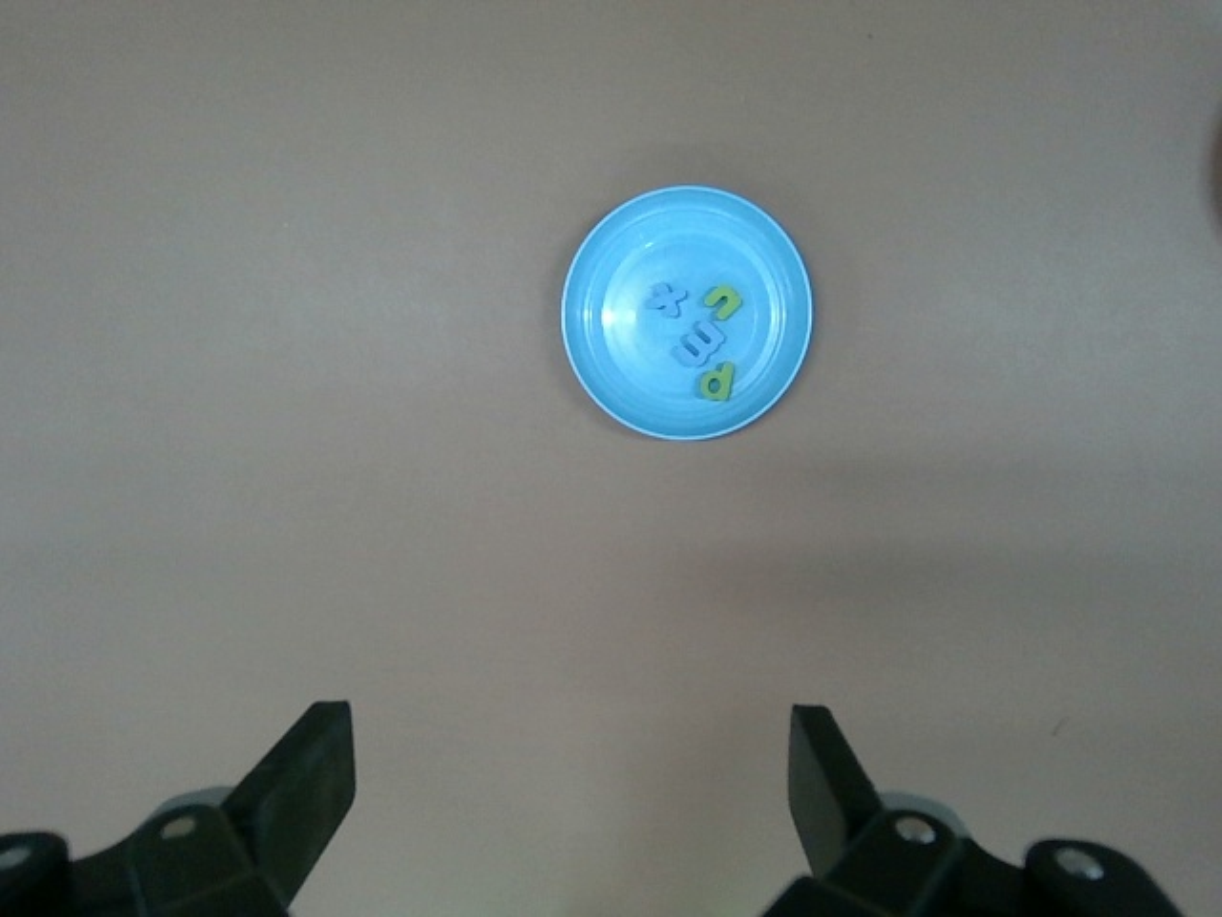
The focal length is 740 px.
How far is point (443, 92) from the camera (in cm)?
59.8
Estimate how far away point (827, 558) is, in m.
0.635
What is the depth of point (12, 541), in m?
0.660
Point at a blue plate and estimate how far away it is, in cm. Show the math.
Location: (690, 300)
Edge pixels: (562, 313), (812, 313)
Apparent size = 812 - 562 = 250 px
Real size ~ 20.0 cm
Depth = focal length * real size / apparent size = 740 * 20.0 / 250 = 59.2 cm
